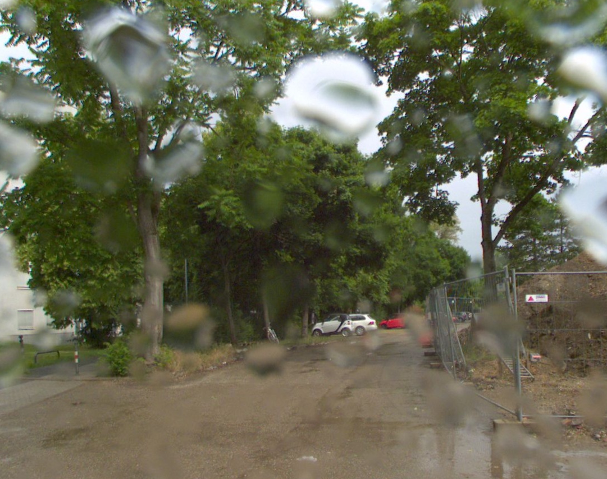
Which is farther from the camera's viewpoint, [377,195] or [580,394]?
[377,195]

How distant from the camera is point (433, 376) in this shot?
39.0ft

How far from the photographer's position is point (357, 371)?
13.4 metres

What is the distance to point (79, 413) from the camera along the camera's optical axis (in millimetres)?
8564

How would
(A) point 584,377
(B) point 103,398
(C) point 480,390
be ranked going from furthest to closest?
1. (A) point 584,377
2. (B) point 103,398
3. (C) point 480,390

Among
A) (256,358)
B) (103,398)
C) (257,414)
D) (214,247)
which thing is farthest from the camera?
(214,247)

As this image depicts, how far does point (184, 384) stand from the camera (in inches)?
477

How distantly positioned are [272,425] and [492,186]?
10.7 metres

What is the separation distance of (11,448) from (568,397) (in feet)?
26.3

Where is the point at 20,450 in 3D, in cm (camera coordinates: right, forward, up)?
(-334, 615, -245)

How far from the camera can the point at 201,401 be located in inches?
377

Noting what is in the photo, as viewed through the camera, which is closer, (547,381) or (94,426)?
(94,426)

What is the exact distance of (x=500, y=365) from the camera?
40.1 ft

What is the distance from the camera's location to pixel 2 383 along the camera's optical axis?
13.4 metres

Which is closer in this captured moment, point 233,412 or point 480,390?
point 233,412

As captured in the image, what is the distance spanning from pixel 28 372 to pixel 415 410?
11784mm

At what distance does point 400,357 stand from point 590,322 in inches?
214

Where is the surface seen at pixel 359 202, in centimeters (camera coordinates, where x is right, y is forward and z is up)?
(251, 2483, 153)

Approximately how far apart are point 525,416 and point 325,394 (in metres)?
4.07

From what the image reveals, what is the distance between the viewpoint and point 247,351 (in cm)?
1960

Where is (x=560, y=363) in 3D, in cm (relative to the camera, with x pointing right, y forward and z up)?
(585, 1210, -279)

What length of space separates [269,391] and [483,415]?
178 inches

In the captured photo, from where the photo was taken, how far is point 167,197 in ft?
55.7
